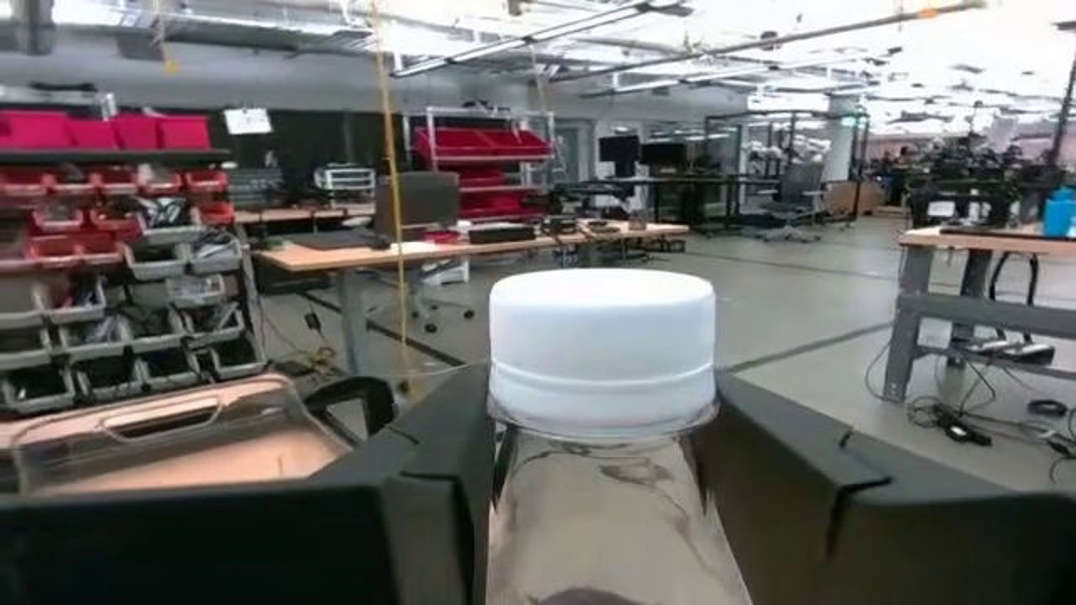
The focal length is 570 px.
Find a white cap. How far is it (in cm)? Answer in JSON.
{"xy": [599, 330], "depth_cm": 8.5}
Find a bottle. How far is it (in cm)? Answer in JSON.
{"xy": [607, 535], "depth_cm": 9.0}
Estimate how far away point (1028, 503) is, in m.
0.04
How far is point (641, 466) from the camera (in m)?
0.09
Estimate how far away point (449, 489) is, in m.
0.06
